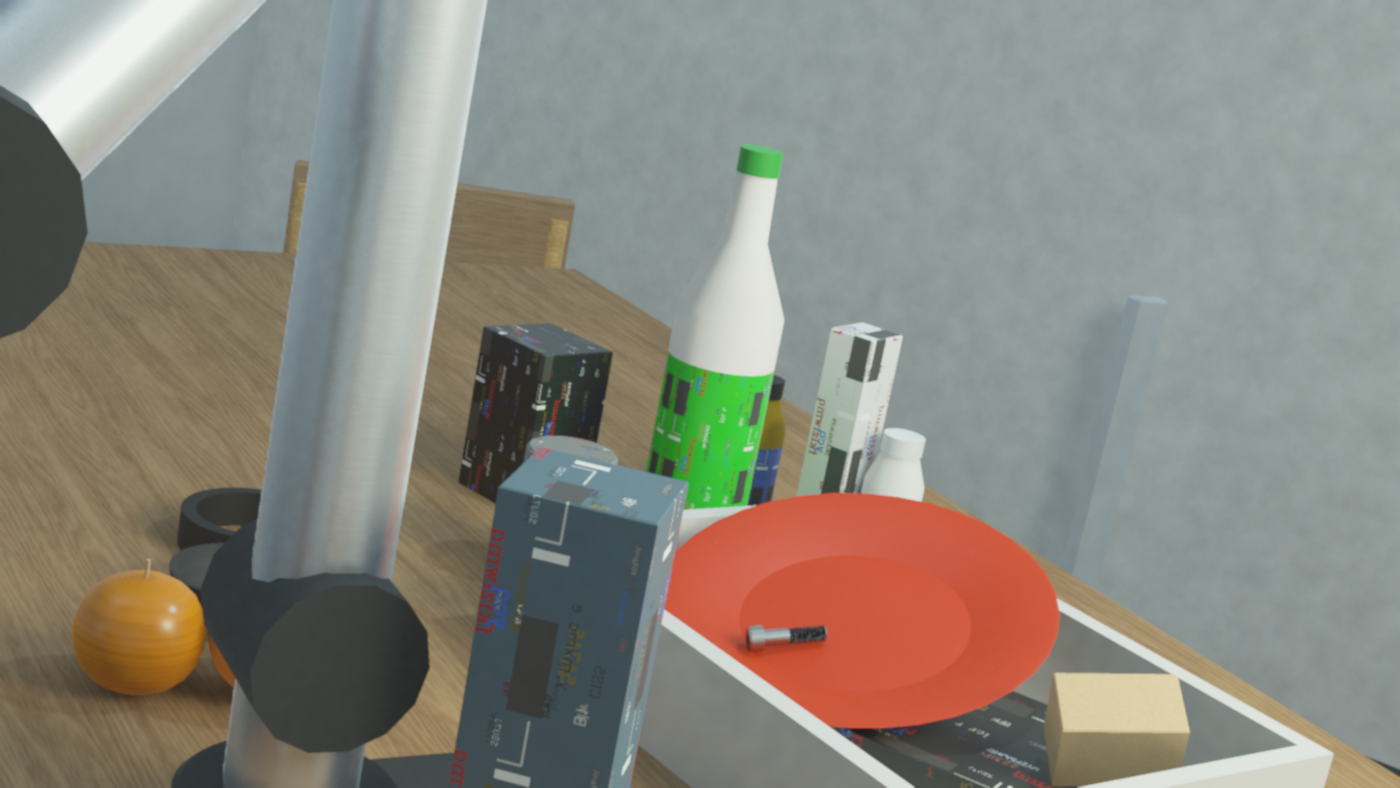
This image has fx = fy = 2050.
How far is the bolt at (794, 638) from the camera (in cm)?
125.6
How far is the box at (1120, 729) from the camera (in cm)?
111.0
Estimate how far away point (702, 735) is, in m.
1.12
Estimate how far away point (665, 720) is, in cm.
115.0
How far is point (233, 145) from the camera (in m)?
5.21
